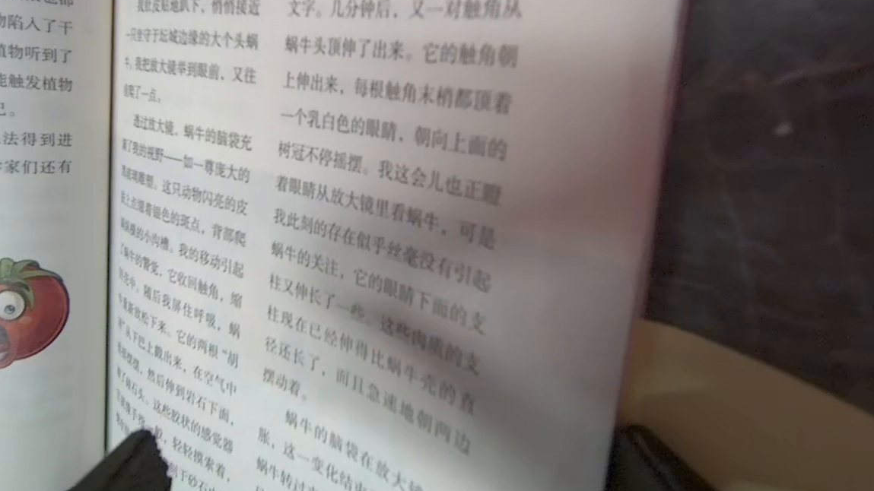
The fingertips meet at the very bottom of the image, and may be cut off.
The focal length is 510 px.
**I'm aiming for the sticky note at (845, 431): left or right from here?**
right

